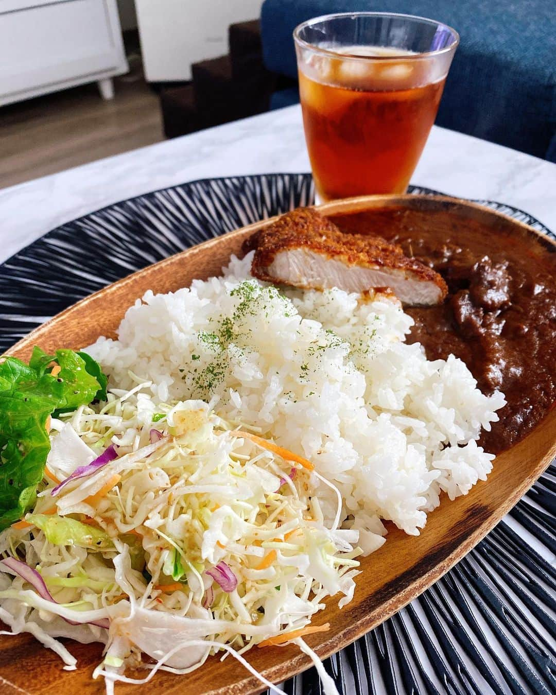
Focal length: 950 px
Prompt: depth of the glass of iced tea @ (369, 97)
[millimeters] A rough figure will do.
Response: around 445 mm

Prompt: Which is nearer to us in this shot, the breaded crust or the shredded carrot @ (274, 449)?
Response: the shredded carrot

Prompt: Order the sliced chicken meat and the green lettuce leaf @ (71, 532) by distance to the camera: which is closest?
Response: the green lettuce leaf

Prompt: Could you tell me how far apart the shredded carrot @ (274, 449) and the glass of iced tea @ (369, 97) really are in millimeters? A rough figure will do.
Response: around 196 mm

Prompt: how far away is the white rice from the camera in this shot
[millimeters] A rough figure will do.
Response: around 350 mm

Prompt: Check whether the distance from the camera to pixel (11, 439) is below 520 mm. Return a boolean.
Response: true

